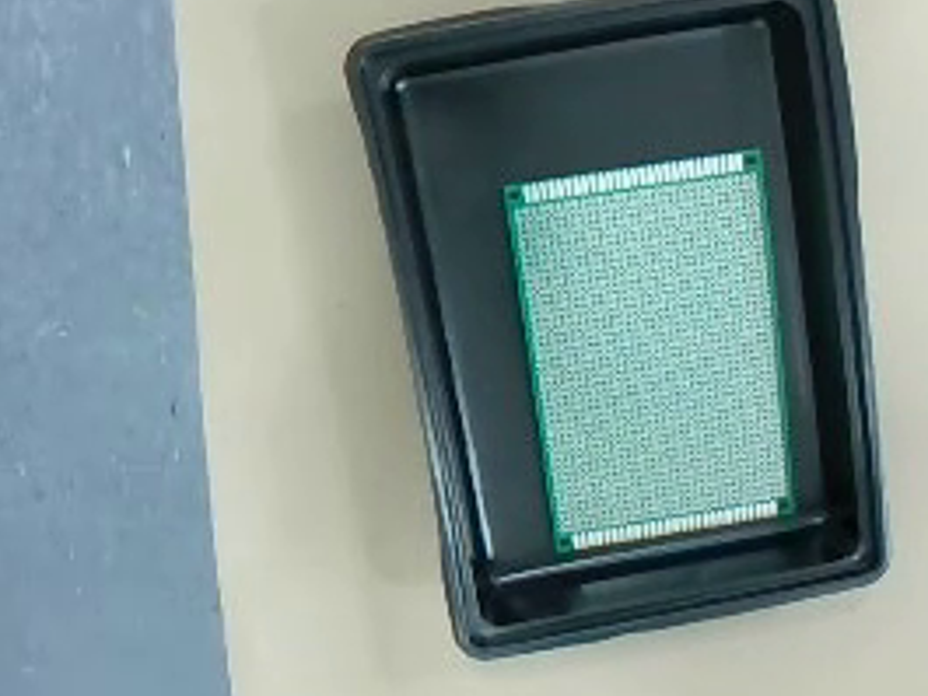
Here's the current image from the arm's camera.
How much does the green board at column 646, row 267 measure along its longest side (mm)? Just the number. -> 119
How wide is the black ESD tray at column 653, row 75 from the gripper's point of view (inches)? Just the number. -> 5.2
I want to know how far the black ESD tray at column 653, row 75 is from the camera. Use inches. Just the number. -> 14.2
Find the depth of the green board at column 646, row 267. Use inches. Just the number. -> 14.9
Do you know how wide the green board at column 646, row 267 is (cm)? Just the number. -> 8.0
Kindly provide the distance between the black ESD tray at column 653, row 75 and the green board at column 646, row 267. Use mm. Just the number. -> 59
